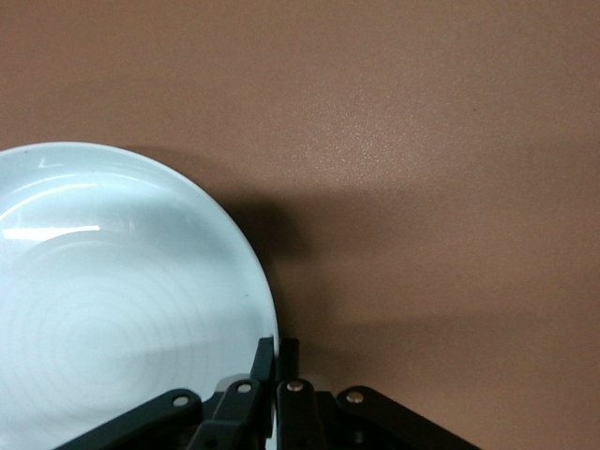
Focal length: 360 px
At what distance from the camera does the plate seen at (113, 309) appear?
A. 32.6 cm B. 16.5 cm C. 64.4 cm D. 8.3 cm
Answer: B.
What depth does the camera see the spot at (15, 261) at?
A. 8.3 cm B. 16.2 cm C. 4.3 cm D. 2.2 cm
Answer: B.
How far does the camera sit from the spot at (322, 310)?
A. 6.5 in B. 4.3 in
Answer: A.
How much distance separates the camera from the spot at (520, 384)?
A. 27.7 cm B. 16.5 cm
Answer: B.
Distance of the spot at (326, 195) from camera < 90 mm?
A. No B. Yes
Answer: A.
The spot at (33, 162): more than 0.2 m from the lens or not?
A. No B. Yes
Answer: A.
